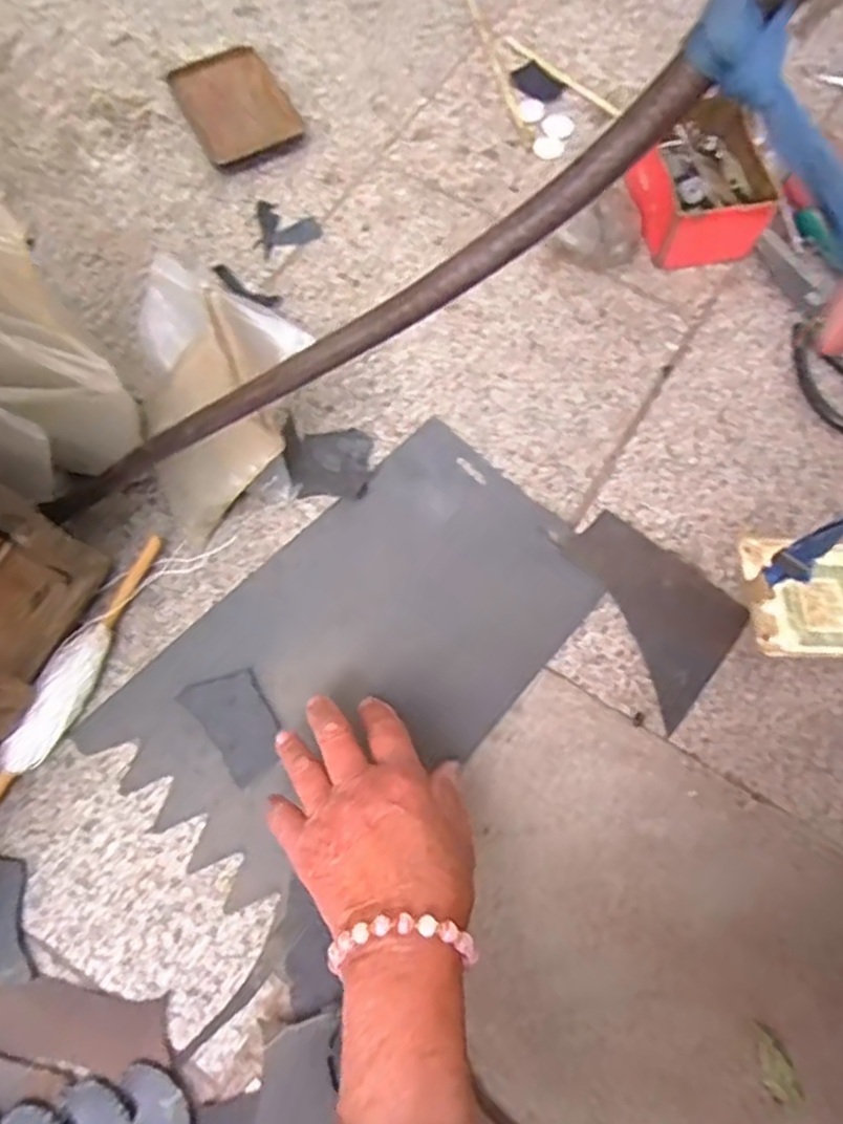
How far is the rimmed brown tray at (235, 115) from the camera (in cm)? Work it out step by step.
Edges: (210, 56), (260, 156)
Actual size ≈ 9.5 cm
Apparent size = √((260 − 210)² + (156 − 56)²) = 112 px
Focal length ≈ 730 px
Distance = focal length × actual size / apparent size = 730 × 9.5 / 112 = 61.9 cm
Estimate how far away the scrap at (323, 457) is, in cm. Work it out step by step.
Edges: (283, 455), (371, 455)
Actual size ≈ 6.3 cm
Apparent size = 371 − 283 = 88 px
Distance = focal length × actual size / apparent size = 730 × 6.3 / 88 = 52.3 cm
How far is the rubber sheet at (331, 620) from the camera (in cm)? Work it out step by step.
Edges: (157, 830), (538, 504)
Actual size ≈ 33.3 cm
Apparent size = √((538 − 157)² + (830 − 504)²) = 501 px
Distance = focal length × actual size / apparent size = 730 × 33.3 / 501 = 48.5 cm
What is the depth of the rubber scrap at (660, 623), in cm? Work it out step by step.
Edges: (598, 516), (698, 696)
Actual size ≈ 13.7 cm
Apparent size = √((698 − 598)² + (696 − 516)²) = 206 px
Distance = focal length × actual size / apparent size = 730 × 13.7 / 206 = 48.5 cm
